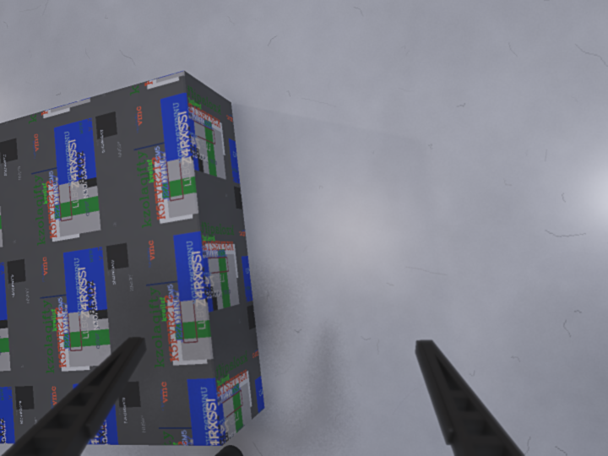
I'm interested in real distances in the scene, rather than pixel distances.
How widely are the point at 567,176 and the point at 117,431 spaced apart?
254mm

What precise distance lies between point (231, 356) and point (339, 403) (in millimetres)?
65

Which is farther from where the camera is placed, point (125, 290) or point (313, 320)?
point (313, 320)

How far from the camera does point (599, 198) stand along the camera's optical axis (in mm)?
204

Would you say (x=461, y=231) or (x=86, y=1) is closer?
(x=461, y=231)

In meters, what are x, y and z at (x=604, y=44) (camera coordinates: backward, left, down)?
(-0.207, -0.142, -0.087)

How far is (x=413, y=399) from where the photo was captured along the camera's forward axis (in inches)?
8.91

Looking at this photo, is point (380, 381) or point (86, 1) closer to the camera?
point (380, 381)

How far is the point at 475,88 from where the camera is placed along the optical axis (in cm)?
22.4

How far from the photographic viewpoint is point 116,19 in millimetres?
296

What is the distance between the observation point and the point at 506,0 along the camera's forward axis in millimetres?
221

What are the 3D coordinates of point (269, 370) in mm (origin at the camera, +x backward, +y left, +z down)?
(-251, 20, 82)

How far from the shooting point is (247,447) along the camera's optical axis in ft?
0.831

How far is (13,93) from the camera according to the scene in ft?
1.059

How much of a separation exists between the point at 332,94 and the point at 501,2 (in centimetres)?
9.6

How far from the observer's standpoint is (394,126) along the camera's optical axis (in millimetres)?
235

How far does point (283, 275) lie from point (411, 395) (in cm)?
9.4
